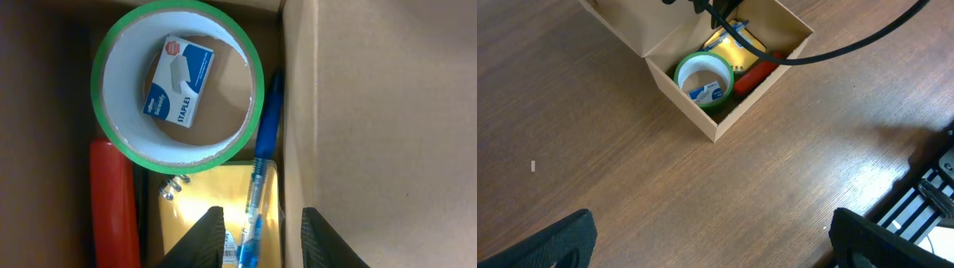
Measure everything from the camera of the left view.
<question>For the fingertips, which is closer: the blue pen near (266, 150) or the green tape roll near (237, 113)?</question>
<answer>blue pen</answer>
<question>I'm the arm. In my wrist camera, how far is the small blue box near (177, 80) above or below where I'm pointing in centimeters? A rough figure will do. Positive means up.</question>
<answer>2</answer>
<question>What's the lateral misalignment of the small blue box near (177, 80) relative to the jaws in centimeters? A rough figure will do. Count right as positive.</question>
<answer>-6</answer>
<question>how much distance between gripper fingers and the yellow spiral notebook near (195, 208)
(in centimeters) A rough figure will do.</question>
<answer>10</answer>
